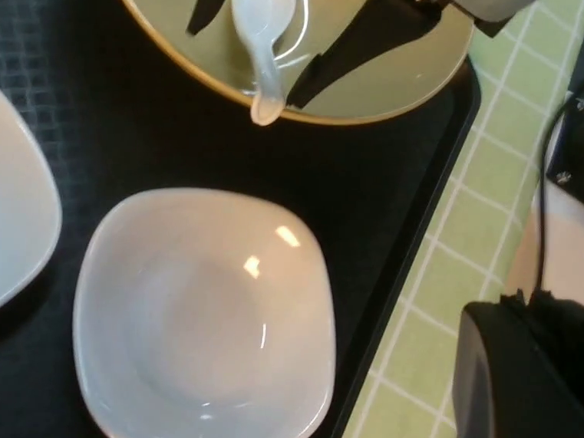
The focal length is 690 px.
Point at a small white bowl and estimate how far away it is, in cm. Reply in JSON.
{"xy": [202, 332], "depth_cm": 34.7}
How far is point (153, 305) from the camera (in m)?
0.341
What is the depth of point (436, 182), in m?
0.435
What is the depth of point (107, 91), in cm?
38.0
